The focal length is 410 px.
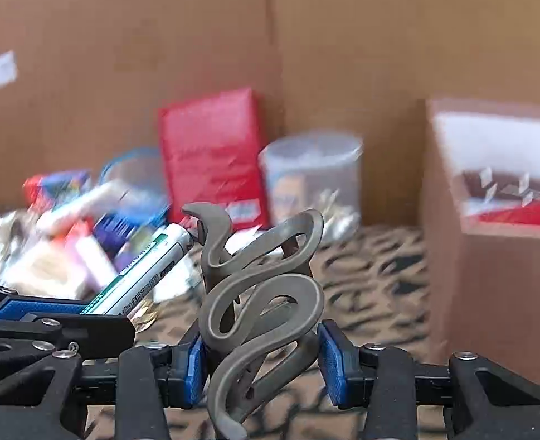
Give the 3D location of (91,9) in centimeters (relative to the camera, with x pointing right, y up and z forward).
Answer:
(-20.8, 24.7, 41.2)

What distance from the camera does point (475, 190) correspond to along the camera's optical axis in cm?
34.9

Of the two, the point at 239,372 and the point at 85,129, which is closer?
the point at 239,372

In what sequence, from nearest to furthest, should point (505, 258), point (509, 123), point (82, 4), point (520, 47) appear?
1. point (505, 258)
2. point (520, 47)
3. point (509, 123)
4. point (82, 4)

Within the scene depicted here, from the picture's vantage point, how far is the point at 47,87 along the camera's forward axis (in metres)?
0.470

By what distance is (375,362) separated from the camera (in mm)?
97

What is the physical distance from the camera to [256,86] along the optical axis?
16.53 inches

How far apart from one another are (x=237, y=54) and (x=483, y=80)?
0.818ft

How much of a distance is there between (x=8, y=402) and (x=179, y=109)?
1.233 feet

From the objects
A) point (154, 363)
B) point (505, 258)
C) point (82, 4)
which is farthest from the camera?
point (82, 4)

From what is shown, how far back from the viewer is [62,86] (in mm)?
465

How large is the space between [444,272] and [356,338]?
0.088m

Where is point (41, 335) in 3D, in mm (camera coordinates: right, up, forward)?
(-73, -36, 115)

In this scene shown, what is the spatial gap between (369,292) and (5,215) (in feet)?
1.794

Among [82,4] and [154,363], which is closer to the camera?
[154,363]

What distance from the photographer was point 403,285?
1.054 feet

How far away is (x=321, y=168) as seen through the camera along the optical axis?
350 mm

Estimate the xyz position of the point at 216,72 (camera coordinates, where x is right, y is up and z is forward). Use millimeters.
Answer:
(-56, 156, 421)

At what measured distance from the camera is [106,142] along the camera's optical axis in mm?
486

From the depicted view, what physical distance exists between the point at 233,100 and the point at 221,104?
0.043 ft

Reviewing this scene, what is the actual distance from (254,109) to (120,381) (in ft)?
1.153

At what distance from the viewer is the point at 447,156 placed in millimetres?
231

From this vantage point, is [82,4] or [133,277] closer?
[133,277]
